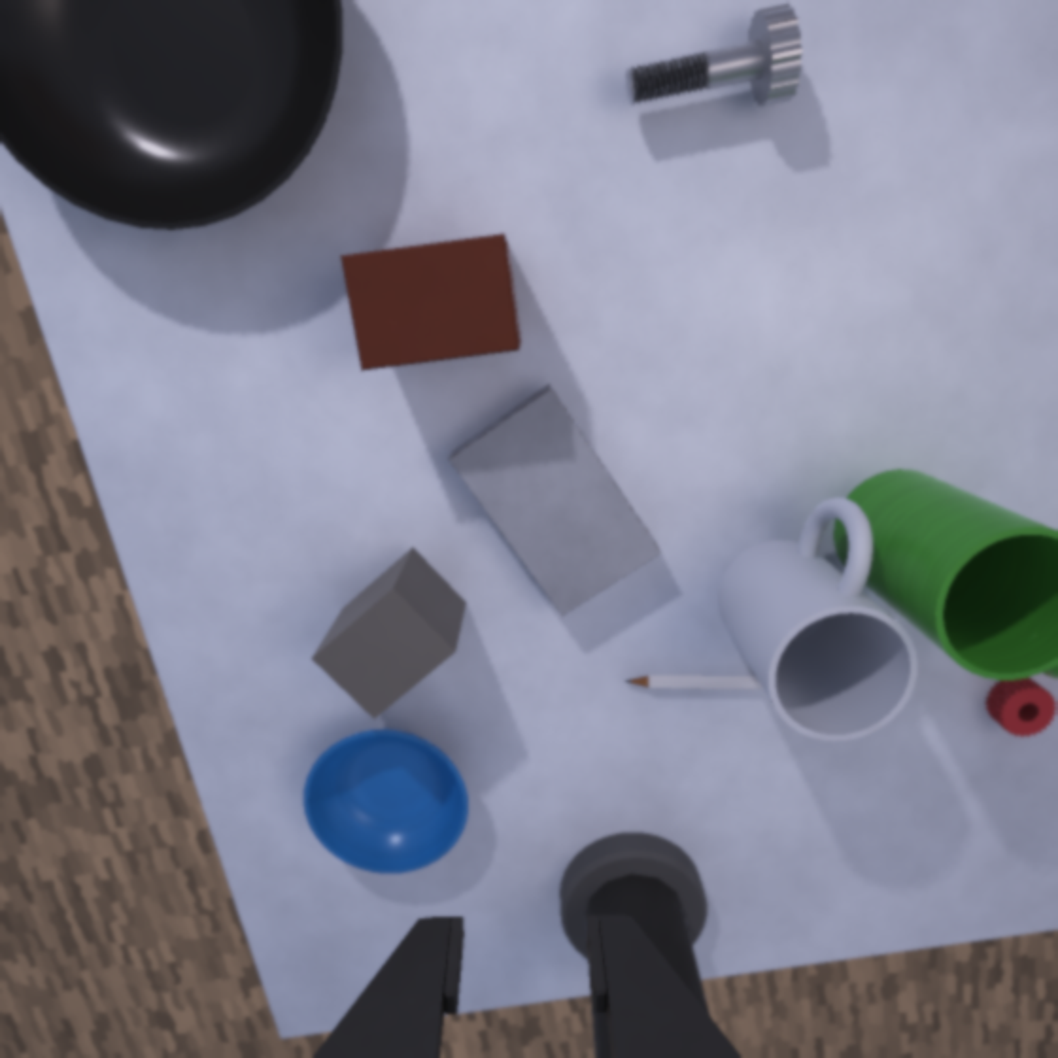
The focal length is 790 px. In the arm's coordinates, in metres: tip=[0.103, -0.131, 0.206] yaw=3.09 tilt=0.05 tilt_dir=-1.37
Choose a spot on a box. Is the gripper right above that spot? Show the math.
Box: pixel (554, 501)
Going straight down, the gripper lands at: (529, 511)
Gap right in the picture ≈ 0.014 m
Gap up in the picture ≈ 0.006 m
Picture right, in the arm's axes = (cos(yaw), sin(yaw)) = (cos(3.09), sin(3.09)) = (-0.999, 0.052)
Picture up, in the arm's axes = (-sin(yaw), cos(yaw)) = (-0.052, -0.999)
Move = gap right × picture right + gap up × picture up = 0.014 × (-0.999, 0.052) + 0.006 × (-0.052, -0.999) = (-0.014, -0.005) m
Goal = tip + move = (0.103, -0.131) + (-0.014, -0.005) = (0.089, -0.136) m
Distance to move = √((-0.014)² + (-0.005)²) = 0.015 m
Lined up (within 0.02 m)? 0.015 < 0.02, so yes
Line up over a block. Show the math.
Block: pixel (392, 633)
Going straight down, the gripper lands at: (529, 511)
Gap right in the picture ≈ -0.066 m
Gap up in the picture ≈ -0.049 m
Picture right, in the arm's axes = (cos(yaw), sin(yaw)) = (cos(3.09), sin(3.09)) = (-0.999, 0.052)
Picture up, in the arm's axes = (-sin(yaw), cos(yaw)) = (-0.052, -0.999)
Move = gap right × picture right + gap up × picture up = -0.066 × (-0.999, 0.052) + (-0.049) × (-0.052, -0.999) = (0.068, 0.046) m
Goal = tip + move = (0.103, -0.131) + (0.068, 0.046) = (0.171, -0.085) m
Distance to move = √(0.068² + 0.046²) = 0.082 m
Lined up before the move (within 0.02 m)? 0.082 ≥ 0.02, so no
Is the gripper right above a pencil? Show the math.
Pencil: pixel (698, 682)
Going straight down, the gripper lands at: (529, 511)
Gap right in the picture ≈ 0.097 m
Gap up in the picture ≈ -0.105 m
Picture right, in the arm's axes = (cos(yaw), sin(yaw)) = (cos(3.09), sin(3.09)) = (-0.999, 0.052)
Picture up, in the arm's axes = (-sin(yaw), cos(yaw)) = (-0.052, -0.999)
Move = gap right × picture right + gap up × picture up = 0.097 × (-0.999, 0.052) + (-0.105) × (-0.052, -0.999) = (-0.091, 0.110) m
Goal = tip + move = (0.103, -0.131) + (-0.091, 0.110) = (0.012, -0.021) m
Distance to move = √((-0.091)² + 0.110²) = 0.143 m
Lined up (within 0.02 m)? 0.143 ≥ 0.02, so no
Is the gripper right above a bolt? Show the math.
Bolt: pixel (732, 65)
Going straight down, the gripper lands at: (529, 511)
Gap right in the picture ≈ 0.091 m
Gap up in the picture ≈ 0.204 m
Picture right, in the arm's axes = (cos(yaw), sin(yaw)) = (cos(3.09), sin(3.09)) = (-0.999, 0.052)
Picture up, in the arm's axes = (-sin(yaw), cos(yaw)) = (-0.052, -0.999)
Move = gap right × picture right + gap up × picture up = 0.091 × (-0.999, 0.052) + 0.204 × (-0.052, -0.999) = (-0.102, -0.199) m
Goal = tip + move = (0.103, -0.131) + (-0.102, -0.199) = (0.001, -0.330) m
Distance to move = √((-0.102)² + (-0.199)²) = 0.224 m
Lined up (within 0.02 m)? 0.224 ≥ 0.02, so no
